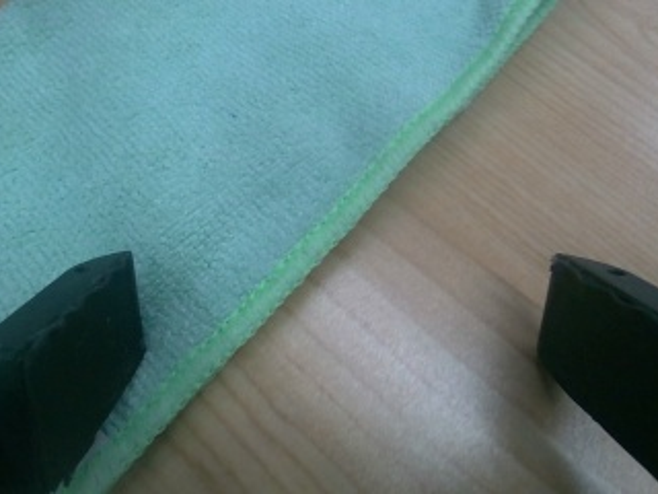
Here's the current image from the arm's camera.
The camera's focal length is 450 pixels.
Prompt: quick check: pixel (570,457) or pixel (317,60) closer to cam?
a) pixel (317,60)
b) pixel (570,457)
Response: b) pixel (570,457)

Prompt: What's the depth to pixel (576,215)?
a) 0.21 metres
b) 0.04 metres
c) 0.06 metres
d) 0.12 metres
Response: d) 0.12 metres

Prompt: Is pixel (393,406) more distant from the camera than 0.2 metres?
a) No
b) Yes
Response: a) No

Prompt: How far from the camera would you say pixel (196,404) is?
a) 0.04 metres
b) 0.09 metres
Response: b) 0.09 metres

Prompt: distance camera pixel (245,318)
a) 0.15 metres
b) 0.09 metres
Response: b) 0.09 metres

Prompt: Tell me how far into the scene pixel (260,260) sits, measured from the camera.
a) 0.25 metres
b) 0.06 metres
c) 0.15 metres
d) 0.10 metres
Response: d) 0.10 metres

